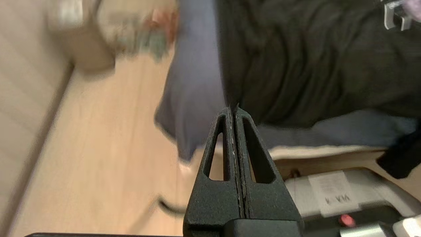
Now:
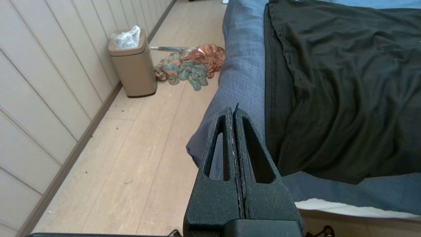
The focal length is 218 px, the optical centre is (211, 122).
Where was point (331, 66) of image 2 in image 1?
[280, 21]
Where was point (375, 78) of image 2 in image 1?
[320, 28]
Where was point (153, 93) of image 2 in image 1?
[112, 69]
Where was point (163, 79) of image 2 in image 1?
[120, 54]
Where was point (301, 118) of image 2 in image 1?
[256, 76]
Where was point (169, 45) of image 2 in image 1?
[119, 15]
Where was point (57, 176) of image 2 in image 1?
[24, 172]
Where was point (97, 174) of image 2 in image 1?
[69, 162]
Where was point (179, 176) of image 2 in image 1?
[154, 149]
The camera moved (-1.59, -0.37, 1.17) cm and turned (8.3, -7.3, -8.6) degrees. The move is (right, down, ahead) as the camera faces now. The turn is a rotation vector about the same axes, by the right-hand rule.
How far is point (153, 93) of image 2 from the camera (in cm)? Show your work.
Same point in image 1: (112, 69)
Lens distortion: small
With the camera's turn undone = (112, 69) rotated by (-8.3, 7.3, 8.6) degrees = (152, 92)
Shift in x = 152 − 153 = -1 px, too small to triangulate
Estimated depth ≈ 133.2 cm
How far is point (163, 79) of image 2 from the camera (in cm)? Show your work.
Same point in image 1: (120, 54)
Lens distortion: small
With the camera's turn undone = (120, 54) rotated by (-8.3, 7.3, 8.6) degrees = (162, 80)
Shift in x = 162 − 163 = -1 px, too small to triangulate
Estimated depth ≈ 137.1 cm
